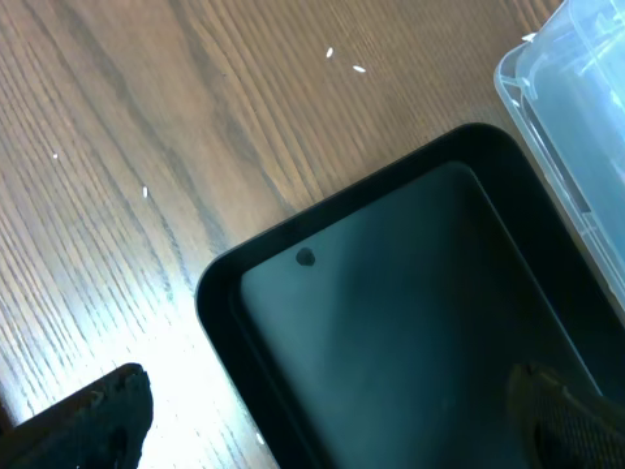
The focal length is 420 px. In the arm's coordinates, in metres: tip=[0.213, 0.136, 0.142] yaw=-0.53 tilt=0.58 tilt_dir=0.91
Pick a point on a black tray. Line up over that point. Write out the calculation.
Black tray: at (374, 310)
Spot straight below the gripper: (302, 323)
Error right in the picture ≈ 0.043 m
Error up in the picture ≈ 0.008 m
Picture right, in the arm's axes = (cos(yaw), sin(yaw)) = (cos(-0.53), sin(-0.53)) = (0.863, -0.506)
Picture up, in the arm's axes = (-sin(yaw), cos(yaw)) = (0.506, 0.863)
Move = error right * picture right + error up * picture up = 0.043 * (0.863, -0.506) + 0.008 * (0.506, 0.863) = (0.041, -0.015) m
New position = tip + move = (0.213, 0.136) + (0.041, -0.015) = (0.254, 0.121) m
Distance to move = sqrt(0.041^2 + (-0.015)^2) = 0.044 m
Lined up to begin with (within 0.02 m)? 0.044 >= 0.02, so no
